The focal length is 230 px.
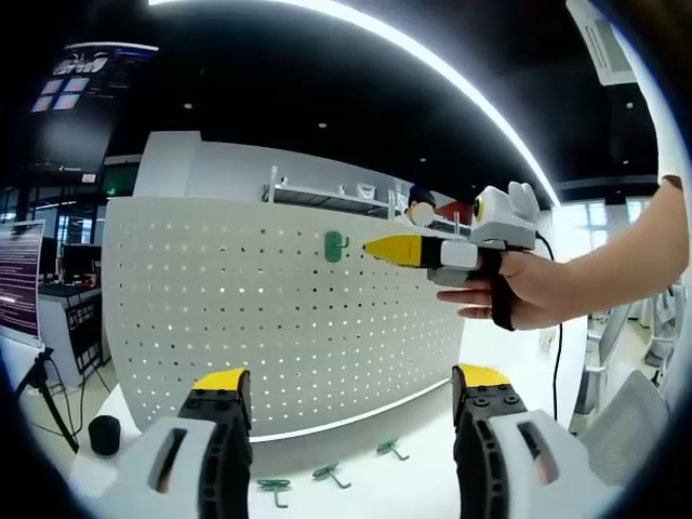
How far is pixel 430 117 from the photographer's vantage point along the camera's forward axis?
7.104 ft

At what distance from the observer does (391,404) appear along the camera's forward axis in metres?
0.405

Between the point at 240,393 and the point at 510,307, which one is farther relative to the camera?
the point at 510,307

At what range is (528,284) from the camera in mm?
164

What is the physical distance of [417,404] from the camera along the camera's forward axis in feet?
1.335

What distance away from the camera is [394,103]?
199.0 centimetres

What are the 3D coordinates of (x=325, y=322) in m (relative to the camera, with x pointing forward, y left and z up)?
(0.330, 0.034, -0.087)

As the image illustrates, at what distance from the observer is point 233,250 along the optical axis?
10.39 inches

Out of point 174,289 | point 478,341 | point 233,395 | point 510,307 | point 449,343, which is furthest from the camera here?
point 478,341

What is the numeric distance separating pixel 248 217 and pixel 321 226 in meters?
0.105

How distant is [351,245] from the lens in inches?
13.76

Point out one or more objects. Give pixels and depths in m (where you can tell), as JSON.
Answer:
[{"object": "green hook assembly", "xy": [334, 248], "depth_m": 0.334}, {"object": "white worktop", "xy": [422, 480]}, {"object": "white perforated mounting plate", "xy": [280, 314], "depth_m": 0.297}, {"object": "bright light strip", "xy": [454, 77]}]

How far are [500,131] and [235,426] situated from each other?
345.3 cm

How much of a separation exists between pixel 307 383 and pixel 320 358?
47 mm

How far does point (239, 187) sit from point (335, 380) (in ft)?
8.971

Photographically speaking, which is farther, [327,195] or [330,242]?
[327,195]

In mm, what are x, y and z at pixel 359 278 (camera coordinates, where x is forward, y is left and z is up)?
(358, -16, -23)

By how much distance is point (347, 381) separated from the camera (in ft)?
1.154
